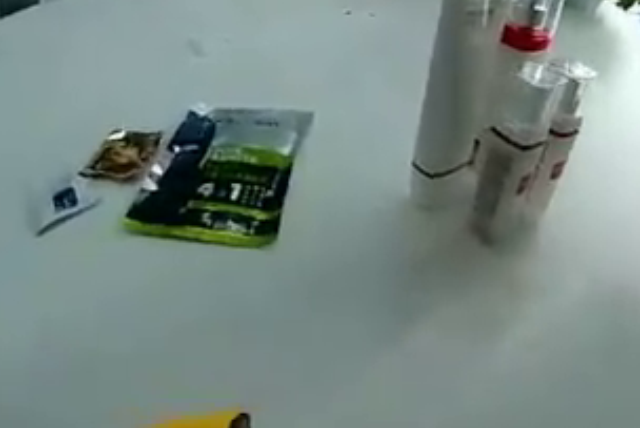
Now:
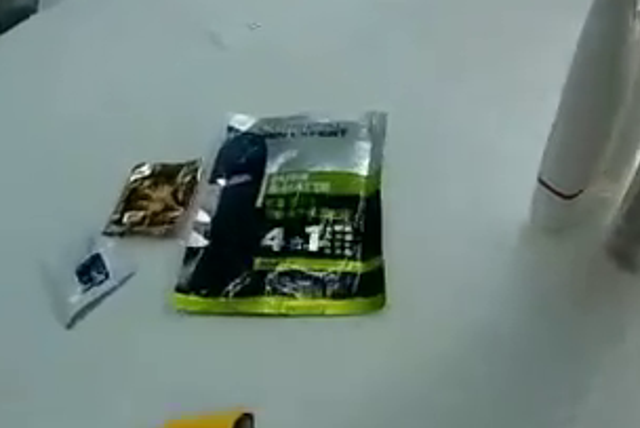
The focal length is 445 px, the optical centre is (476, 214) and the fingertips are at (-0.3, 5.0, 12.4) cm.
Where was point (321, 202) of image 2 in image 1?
[247, 169]
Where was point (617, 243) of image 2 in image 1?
[474, 218]
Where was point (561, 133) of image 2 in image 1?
[424, 122]
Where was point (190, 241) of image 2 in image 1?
[144, 185]
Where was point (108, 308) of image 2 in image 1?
[73, 225]
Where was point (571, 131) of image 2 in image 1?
[431, 119]
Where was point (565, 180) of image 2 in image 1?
[429, 161]
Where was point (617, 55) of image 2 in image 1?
[459, 56]
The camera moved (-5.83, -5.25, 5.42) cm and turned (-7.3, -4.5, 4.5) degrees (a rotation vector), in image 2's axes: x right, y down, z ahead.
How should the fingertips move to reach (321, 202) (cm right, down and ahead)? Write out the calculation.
Same point in image 1: (247, 169)
Lens distortion: large, but it mostly cancels out here
Without the rotation = (247, 169) rotated by (7.3, 4.5, -4.5) degrees = (281, 130)
Parallax in y = 130 - 202 = -72 px
Pixels from centre = 130 - 214 = -84 px
Depth = (focal length * move down - pixels from centre * move ahead) / parallax = (445 * (-5.25) - (-84) * 5.42) / (-72) = (-2336.25 - (-455.28)) / (-72) = -1880.97 / (-72) = 26.1 cm
Right of the camera ≈ -9.5 cm
Down from the camera ≈ -0.7 cm
Offset = (right, down, depth) - fingertips = (-9.5, -0.7, 26.1) - (-0.3, 5.0, 12.4) = (-9.2, -5.7, 13.7) cm
Would closing now pinch that exact spot? no
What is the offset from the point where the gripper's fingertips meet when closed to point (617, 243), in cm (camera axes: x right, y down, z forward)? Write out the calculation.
Same point in image 1: (474, 218)
Lens distortion: small
Without the rotation = (474, 218) rotated by (7.3, 4.5, -4.5) degrees = (507, 160)
Parallax in x = 507 - 617 = -110 px
Pixels from centre = 507 - 476 = 31 px
Depth = (focal length * move right - pixels from centre * move ahead) / parallax = (445 * (-5.83) - 31 * 5.42) / (-110) = (-2594.35 - 168.02) / (-110) = -2762.37 / (-110) = 25.1 cm
Right of the camera ≈ 8.3 cm
Down from the camera ≈ 1.7 cm
Offset = (right, down, depth) - fingertips = (8.3, 1.7, 25.1) - (-0.3, 5.0, 12.4) = (8.6, -3.3, 12.7) cm
Would closing now pinch that exact spot? no
